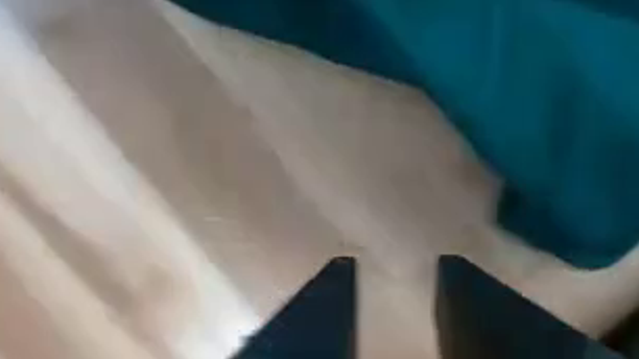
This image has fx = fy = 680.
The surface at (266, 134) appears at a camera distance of 25cm.
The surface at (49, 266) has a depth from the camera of 25cm.
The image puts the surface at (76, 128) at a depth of 25cm.
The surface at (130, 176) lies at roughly 25cm from the camera.
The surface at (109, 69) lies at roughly 24cm from the camera.
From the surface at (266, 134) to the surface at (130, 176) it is 5cm.
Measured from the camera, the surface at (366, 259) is 27cm away.
